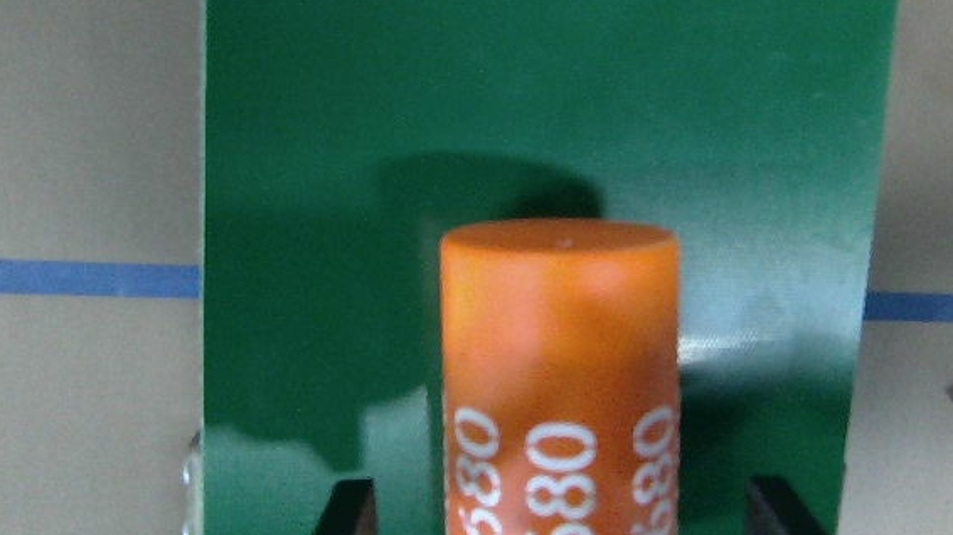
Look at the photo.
### Give the straight-line distance between the orange cylinder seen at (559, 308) and the tool tip.
1. 17 cm
2. 5 cm
3. 9 cm
2. 5 cm

